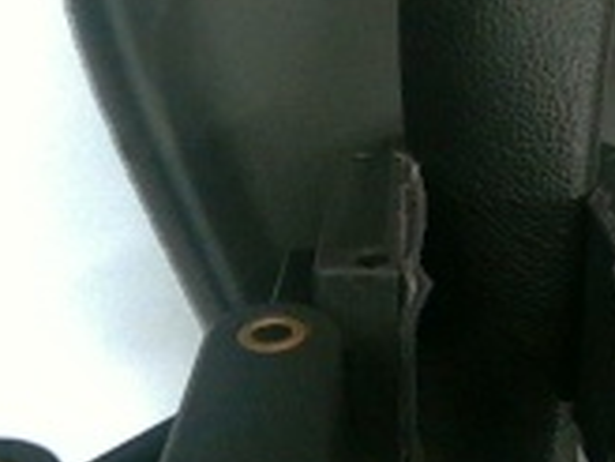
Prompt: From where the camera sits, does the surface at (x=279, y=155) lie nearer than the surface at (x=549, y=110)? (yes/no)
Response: No.

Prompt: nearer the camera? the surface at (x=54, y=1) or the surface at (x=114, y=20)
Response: The surface at (x=114, y=20).

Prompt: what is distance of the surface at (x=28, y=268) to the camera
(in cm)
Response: 19.8 centimeters.

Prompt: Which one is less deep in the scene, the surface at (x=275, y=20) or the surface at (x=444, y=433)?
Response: The surface at (x=444, y=433).

